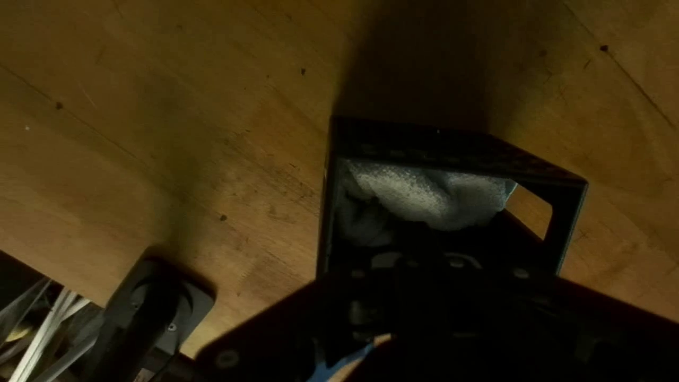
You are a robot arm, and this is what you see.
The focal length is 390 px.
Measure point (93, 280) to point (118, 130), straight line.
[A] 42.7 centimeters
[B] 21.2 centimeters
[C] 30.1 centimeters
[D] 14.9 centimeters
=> D
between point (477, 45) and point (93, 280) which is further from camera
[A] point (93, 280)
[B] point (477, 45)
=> A
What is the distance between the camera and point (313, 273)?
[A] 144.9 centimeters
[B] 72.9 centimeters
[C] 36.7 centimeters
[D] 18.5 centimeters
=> C
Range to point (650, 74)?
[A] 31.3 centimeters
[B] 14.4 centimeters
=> A
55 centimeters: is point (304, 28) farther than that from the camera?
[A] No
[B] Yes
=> A
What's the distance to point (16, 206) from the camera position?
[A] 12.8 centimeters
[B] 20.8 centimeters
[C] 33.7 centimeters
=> C
